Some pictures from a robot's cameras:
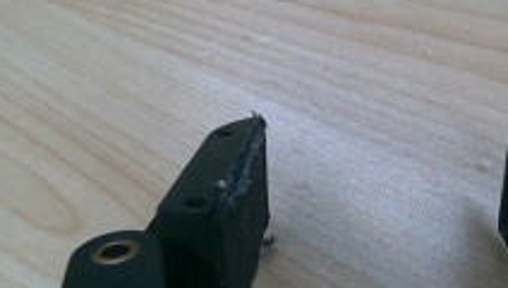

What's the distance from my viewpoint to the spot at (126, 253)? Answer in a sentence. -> The camera's distance to the spot at (126, 253) comes out to 7.0cm.
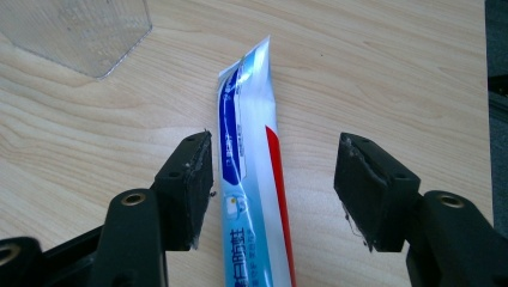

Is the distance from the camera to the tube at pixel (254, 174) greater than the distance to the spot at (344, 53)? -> no
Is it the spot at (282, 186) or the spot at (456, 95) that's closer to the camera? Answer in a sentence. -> Between the spot at (282, 186) and the spot at (456, 95), the one more in the foreground is the spot at (282, 186).
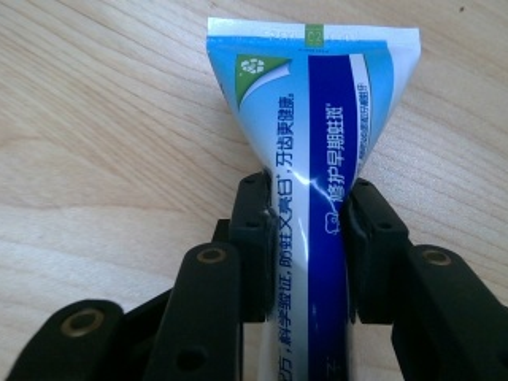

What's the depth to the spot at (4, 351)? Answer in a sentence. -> The range from the camera to the spot at (4, 351) is 11.8cm.
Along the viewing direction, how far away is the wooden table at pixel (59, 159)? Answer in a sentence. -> The wooden table at pixel (59, 159) lies at roughly 12.2cm from the camera.
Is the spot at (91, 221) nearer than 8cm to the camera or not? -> no
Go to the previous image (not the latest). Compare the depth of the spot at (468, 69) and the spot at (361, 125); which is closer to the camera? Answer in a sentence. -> Of the spot at (468, 69) and the spot at (361, 125), the lower depth value goes to the spot at (361, 125).
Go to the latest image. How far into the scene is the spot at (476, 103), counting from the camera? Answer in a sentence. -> From where the picture was taken, the spot at (476, 103) is about 12.6cm away.
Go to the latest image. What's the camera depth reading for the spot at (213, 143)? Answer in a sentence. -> The camera is separated from the spot at (213, 143) by 12.3cm.
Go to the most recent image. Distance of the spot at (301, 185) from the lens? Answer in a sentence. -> The scene depth at the spot at (301, 185) is 8.2cm.
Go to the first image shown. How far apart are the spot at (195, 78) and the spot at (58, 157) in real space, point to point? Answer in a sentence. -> The 3D distance between the spot at (195, 78) and the spot at (58, 157) comes to 3.7cm.
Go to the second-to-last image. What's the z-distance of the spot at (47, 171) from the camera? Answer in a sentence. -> The camera sees the spot at (47, 171) at a depth of 18.0cm.
